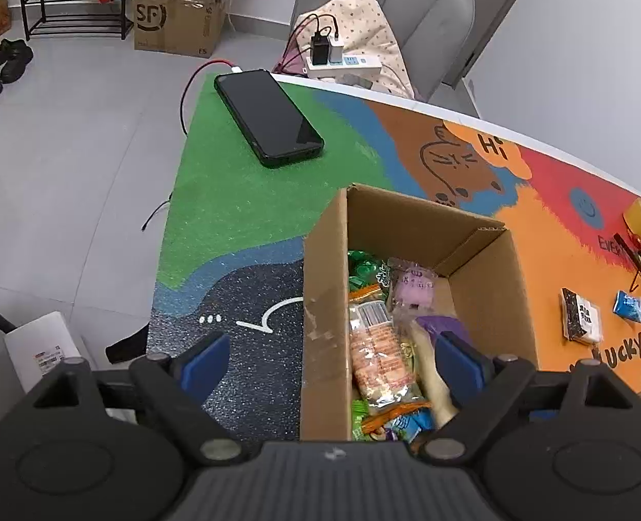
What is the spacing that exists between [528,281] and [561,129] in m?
1.224

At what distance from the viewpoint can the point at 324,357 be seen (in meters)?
0.234

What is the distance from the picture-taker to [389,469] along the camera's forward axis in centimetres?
5.6

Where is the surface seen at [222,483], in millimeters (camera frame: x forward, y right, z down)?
(52, -16, 35)

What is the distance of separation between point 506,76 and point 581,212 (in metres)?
1.446

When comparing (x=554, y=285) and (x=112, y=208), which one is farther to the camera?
(x=112, y=208)

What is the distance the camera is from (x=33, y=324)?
698 mm

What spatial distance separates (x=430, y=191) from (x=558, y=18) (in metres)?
1.571

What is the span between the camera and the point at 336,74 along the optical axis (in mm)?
867

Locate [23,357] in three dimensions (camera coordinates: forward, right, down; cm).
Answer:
(65.5, -67.6, 22.6)

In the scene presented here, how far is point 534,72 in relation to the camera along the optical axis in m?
1.404

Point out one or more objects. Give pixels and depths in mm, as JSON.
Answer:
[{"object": "small blue packet", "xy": [628, 305], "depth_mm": 439}, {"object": "grey chair", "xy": [389, 1], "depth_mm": 872}, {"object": "black phone", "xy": [268, 119], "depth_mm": 409}, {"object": "yellow tape roll", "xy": [640, 214], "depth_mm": 564}, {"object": "open cardboard box", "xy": [327, 294], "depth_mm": 250}]

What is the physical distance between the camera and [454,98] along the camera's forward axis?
6.529 feet

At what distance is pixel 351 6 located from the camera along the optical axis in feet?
2.728

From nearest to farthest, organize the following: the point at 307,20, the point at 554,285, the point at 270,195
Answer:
the point at 270,195 < the point at 554,285 < the point at 307,20

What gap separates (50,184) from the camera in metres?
1.051

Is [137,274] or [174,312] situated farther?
[137,274]

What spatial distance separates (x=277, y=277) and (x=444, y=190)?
0.818ft
